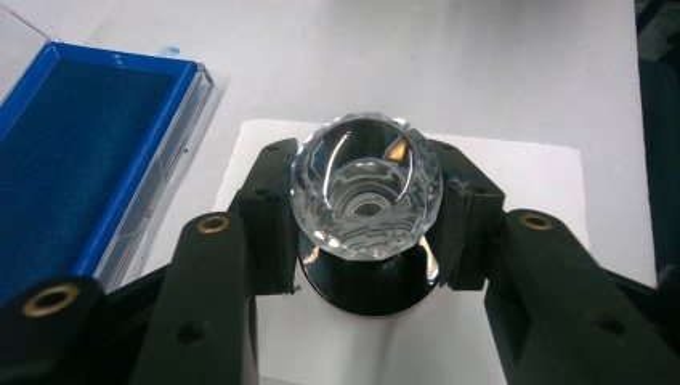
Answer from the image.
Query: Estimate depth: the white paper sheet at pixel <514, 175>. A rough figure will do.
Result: approx. 14cm
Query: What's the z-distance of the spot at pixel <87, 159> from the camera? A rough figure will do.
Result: approx. 14cm
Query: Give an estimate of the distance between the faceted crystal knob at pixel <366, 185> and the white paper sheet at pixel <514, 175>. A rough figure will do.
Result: approx. 7cm
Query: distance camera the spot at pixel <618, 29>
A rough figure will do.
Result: approx. 16cm
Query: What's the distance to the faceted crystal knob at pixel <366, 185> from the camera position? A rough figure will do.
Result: approx. 10cm
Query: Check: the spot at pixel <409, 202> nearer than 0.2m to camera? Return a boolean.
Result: true
